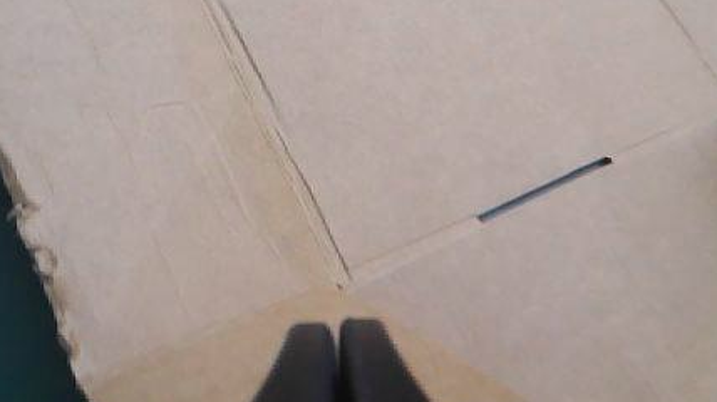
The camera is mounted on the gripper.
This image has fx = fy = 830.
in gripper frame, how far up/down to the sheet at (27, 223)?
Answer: 0.052 m down
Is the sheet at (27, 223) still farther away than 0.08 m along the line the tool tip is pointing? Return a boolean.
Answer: true
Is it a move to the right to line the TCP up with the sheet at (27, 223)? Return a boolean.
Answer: false
